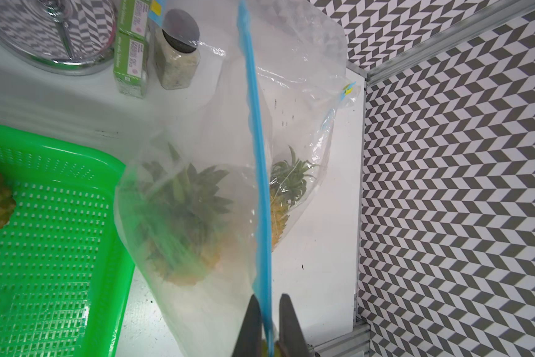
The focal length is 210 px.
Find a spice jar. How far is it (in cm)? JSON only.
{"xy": [175, 47], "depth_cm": 26.8}
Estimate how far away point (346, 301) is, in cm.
59.4
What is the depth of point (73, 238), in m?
0.290
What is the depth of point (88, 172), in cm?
27.3
